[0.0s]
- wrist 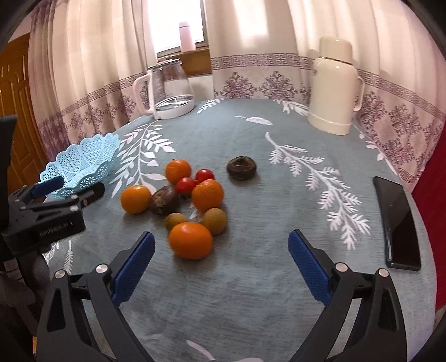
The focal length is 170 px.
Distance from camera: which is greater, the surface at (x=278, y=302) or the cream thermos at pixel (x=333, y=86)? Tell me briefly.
The farther one is the cream thermos at pixel (x=333, y=86).

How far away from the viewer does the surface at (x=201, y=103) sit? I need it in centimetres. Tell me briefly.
Roughly 57.8 cm from the viewpoint.

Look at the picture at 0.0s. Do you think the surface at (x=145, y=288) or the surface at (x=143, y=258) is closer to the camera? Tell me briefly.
The surface at (x=143, y=258), by the look of it.

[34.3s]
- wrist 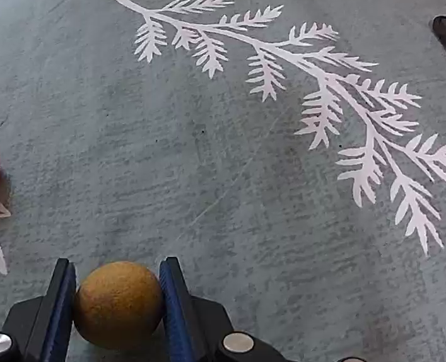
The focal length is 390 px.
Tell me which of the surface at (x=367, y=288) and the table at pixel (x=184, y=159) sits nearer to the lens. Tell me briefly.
The surface at (x=367, y=288) is the nearer one.

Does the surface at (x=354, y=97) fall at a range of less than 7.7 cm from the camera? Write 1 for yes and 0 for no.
0

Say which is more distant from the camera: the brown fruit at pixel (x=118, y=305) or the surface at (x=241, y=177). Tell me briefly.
That would be the surface at (x=241, y=177).

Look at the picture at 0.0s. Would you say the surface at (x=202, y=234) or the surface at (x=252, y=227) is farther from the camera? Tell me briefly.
The surface at (x=252, y=227) is deeper.

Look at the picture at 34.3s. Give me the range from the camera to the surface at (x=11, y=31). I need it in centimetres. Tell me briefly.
Estimated at 25.8 cm.

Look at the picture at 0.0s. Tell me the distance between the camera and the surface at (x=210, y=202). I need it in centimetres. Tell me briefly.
Around 19.0 cm.

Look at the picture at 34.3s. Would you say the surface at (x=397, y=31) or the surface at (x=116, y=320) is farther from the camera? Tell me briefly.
That's the surface at (x=397, y=31).

